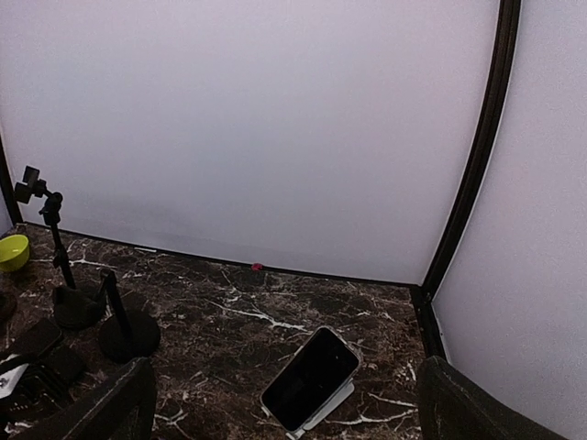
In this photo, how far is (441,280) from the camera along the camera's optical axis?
649 mm

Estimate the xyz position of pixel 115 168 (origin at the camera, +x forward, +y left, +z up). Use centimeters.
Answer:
(63.4, 38.5, 11.9)

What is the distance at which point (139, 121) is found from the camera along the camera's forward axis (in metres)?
0.58

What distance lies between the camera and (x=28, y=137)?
2.023ft

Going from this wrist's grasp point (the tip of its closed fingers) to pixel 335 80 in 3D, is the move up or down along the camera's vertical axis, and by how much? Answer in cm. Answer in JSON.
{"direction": "up", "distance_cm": 29.6}

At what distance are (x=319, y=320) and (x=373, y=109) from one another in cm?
39.6

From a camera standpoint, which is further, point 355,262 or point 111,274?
point 355,262

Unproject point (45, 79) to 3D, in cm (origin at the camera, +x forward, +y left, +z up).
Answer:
(54.0, 56.7, 33.5)

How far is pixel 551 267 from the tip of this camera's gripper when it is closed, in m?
0.41

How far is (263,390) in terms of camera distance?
15.33 inches

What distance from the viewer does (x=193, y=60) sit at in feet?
1.67

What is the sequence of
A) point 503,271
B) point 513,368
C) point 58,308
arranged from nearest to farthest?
point 513,368 → point 503,271 → point 58,308

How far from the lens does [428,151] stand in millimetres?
542

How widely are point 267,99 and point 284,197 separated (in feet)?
0.64

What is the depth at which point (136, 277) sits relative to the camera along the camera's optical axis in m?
0.61

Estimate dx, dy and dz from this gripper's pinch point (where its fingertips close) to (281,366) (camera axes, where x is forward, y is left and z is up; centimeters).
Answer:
(37.3, 0.6, -18.1)

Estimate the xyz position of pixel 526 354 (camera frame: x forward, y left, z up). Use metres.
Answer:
(0.314, -0.331, -0.183)

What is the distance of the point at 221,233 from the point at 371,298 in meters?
0.35

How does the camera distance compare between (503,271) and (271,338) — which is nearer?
(503,271)

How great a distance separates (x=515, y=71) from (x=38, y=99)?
1020 millimetres

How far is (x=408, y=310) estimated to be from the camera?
1.949 ft

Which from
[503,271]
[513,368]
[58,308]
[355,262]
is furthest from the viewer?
[355,262]

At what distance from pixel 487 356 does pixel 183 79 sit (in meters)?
0.72

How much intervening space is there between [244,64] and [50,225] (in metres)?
0.42

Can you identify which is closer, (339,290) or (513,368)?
(513,368)

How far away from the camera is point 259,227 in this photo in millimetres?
665

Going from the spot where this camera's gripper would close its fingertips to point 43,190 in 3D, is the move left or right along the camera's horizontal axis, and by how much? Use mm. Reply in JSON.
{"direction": "left", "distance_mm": 349}
